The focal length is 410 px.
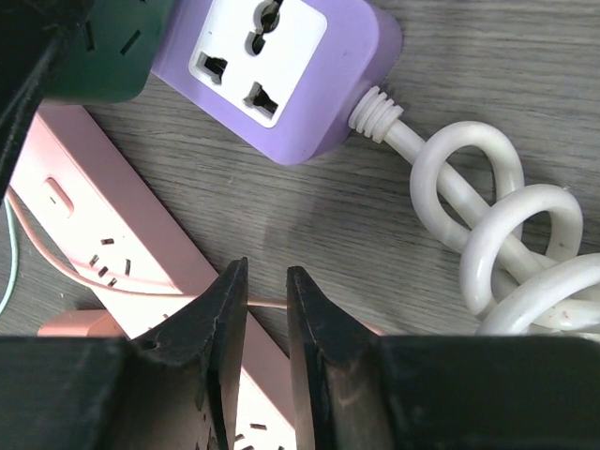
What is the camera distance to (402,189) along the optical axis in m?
0.14

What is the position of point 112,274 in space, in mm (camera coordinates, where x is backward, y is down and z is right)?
(-169, 21, -80)

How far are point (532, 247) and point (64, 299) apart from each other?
240 millimetres

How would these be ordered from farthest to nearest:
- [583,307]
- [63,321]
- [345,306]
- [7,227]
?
[7,227], [63,321], [345,306], [583,307]

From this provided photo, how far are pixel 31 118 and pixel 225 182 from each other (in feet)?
0.30

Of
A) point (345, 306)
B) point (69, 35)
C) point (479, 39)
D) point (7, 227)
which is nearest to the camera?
point (69, 35)

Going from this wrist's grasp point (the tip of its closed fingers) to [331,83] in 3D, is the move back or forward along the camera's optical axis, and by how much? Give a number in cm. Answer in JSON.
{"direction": "back", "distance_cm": 4.1}

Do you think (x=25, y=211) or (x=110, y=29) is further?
(x=25, y=211)

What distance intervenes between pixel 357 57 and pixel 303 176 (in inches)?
2.20

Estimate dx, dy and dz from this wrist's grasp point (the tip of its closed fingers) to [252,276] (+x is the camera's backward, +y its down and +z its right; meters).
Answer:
(-0.026, 0.005, -0.008)

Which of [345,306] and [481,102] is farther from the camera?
[345,306]

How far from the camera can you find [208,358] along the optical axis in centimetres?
7.5

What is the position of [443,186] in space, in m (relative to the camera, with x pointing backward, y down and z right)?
(-0.117, -0.011, 0.040)

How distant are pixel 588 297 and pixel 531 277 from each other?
0.01m

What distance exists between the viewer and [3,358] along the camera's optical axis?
31mm

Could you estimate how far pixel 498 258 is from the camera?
4.33 inches

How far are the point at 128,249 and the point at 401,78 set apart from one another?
0.394ft

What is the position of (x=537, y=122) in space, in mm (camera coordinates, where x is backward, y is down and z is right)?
(-121, -30, 68)

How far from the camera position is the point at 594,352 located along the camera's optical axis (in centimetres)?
3.5

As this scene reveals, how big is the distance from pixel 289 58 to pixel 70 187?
11.1 cm

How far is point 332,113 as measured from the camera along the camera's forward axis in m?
0.11

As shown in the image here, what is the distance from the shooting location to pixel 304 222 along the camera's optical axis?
0.520 feet

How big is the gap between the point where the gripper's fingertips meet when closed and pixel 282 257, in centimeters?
1.9

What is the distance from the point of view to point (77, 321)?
204 millimetres

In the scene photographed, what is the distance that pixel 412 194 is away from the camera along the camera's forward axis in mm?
118

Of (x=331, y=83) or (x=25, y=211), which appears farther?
(x=25, y=211)

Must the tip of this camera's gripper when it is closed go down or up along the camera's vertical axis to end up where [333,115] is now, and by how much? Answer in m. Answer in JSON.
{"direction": "up", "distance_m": 0.047}
